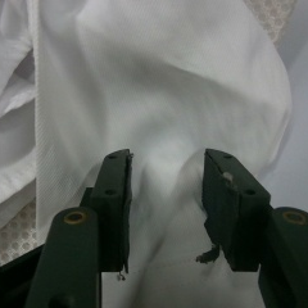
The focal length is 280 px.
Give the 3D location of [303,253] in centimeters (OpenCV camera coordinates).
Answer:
(3.1, 2.0, 5.8)

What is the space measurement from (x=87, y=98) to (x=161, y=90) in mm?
30

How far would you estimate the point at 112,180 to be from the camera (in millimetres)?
81

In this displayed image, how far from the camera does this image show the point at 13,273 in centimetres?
6.2

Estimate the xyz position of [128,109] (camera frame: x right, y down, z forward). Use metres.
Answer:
(-0.011, -0.019, 0.117)

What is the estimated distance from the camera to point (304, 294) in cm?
5.1

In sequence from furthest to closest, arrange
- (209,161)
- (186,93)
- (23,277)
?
(186,93) → (209,161) → (23,277)

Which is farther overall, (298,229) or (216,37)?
(216,37)

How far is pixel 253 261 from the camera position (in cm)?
7.5

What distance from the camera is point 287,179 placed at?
0.108 metres

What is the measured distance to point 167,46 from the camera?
10.7cm

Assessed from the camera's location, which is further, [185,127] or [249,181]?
[185,127]

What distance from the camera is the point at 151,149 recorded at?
4.64 inches

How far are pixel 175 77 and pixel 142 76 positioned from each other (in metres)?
0.013

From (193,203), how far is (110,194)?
0.039m

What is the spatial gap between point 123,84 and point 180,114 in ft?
0.087

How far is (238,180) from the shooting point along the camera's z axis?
0.079 metres

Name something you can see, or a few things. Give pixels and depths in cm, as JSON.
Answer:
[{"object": "garment", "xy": [162, 77], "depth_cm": 11.2}]
